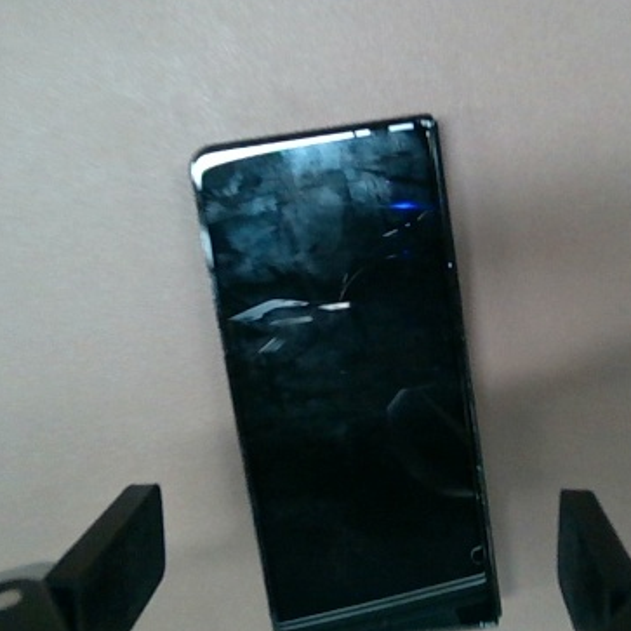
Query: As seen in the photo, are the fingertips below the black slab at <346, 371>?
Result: Yes.
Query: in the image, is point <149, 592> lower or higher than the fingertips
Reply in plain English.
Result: Point <149, 592> is lower in the image.
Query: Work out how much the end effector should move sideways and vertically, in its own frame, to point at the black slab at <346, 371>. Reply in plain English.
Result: Aligning the claw with the black slab at <346, 371> in the gripper's own frame takes 0.8 cm left and 2.4 cm up.
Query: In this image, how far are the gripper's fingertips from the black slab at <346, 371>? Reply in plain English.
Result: From the fingertips, the distance to the black slab at <346, 371> comes to 4.4 cm.
